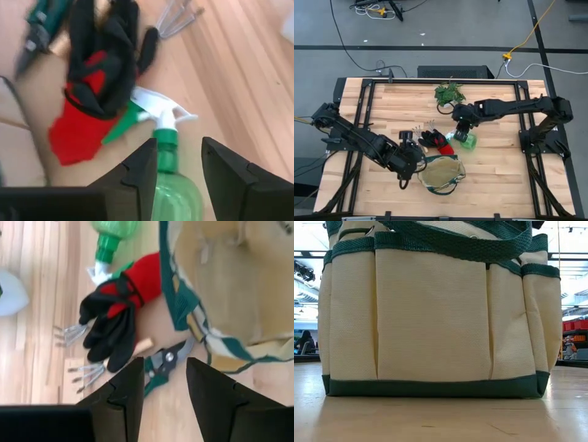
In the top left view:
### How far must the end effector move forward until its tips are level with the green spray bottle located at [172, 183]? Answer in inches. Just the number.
2.0

